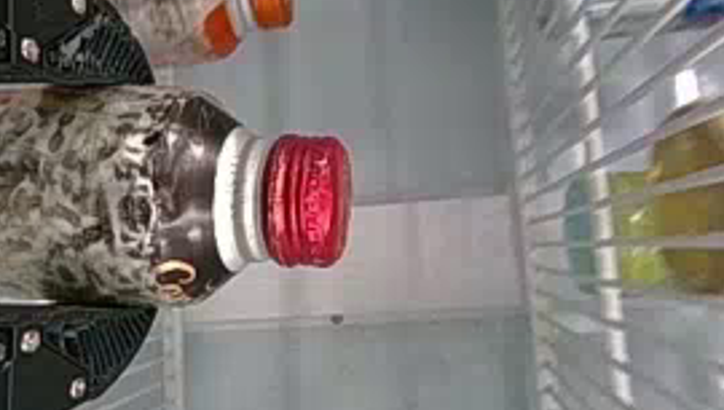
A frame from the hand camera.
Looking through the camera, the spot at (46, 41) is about 5.0 inches away.
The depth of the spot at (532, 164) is 16.9 inches.
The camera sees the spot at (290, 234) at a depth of 5.6 inches.
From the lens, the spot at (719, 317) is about 17.5 inches away.
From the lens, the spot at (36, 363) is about 4.8 inches away.
